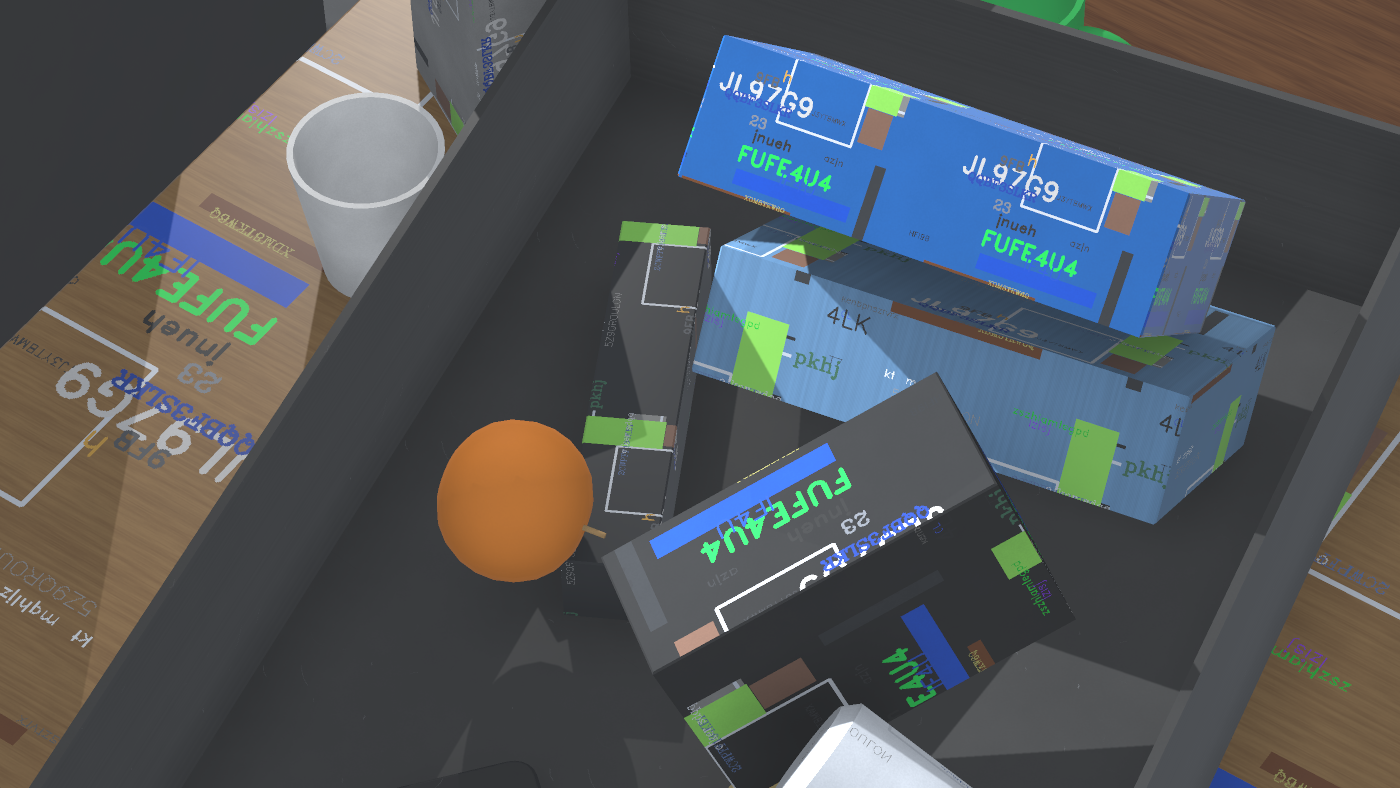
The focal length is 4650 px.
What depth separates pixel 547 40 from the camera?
2.10 m

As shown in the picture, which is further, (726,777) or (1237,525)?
(1237,525)

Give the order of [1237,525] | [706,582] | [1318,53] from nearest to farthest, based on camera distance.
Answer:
[706,582], [1237,525], [1318,53]

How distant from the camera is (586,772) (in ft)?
6.44

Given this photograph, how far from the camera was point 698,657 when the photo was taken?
183.7 centimetres

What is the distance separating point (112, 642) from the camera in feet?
6.61

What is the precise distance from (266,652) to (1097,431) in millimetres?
372

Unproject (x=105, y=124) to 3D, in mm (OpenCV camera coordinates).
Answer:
(-319, -145, 2499)

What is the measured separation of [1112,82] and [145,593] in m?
0.49

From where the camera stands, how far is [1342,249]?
6.885 feet

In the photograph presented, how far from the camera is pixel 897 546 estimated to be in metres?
1.83

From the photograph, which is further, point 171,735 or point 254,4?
point 254,4

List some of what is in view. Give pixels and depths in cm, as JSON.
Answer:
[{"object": "box", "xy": [961, 189], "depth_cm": 187.0}]

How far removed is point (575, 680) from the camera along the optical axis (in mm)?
1993

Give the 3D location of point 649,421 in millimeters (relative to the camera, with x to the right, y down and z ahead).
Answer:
(-22, 12, 2035)

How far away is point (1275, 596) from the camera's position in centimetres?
196.2

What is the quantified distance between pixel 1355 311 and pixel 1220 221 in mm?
188

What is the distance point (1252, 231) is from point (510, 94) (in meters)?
0.34
